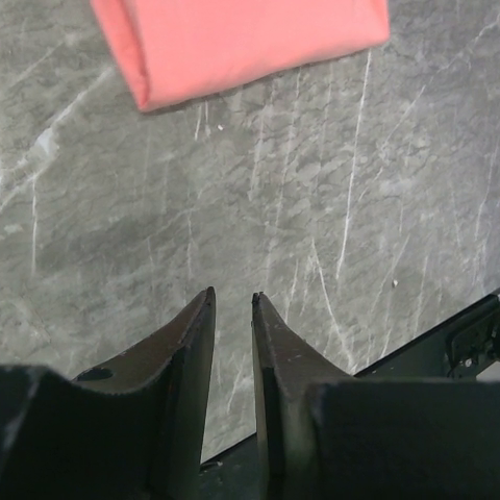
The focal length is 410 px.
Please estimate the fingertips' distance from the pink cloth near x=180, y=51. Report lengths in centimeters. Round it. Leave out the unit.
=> 19
